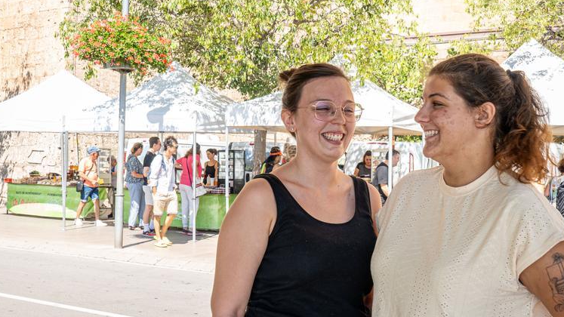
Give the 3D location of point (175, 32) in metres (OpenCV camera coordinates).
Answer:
(-2.38, -2.82, 16.96)

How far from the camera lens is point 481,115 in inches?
77.1

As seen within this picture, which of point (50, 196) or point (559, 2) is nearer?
point (559, 2)

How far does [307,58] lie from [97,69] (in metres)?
9.65

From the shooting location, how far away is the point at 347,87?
2367 millimetres

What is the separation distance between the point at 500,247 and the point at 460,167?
272 millimetres

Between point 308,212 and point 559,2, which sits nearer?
point 308,212

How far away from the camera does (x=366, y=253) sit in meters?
2.21

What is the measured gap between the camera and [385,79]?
16.8 metres

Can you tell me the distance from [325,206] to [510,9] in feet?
38.1

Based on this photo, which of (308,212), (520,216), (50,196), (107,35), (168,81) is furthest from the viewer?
(50,196)

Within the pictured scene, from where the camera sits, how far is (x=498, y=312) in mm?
1808

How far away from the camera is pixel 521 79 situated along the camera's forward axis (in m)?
2.00

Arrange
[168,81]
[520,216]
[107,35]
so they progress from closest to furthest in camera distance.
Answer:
[520,216] < [107,35] < [168,81]

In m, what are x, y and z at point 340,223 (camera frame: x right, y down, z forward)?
(0.18, 0.20, 2.22)

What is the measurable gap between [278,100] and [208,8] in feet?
8.94

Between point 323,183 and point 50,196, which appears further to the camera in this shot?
point 50,196

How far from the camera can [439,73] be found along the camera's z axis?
204 cm

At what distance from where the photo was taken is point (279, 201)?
2.16 m

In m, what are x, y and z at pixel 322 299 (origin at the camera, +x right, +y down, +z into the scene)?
(0.12, 0.41, 2.14)

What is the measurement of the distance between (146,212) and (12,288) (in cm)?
614

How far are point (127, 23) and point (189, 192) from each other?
3.85 meters

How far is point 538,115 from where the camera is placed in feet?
6.59
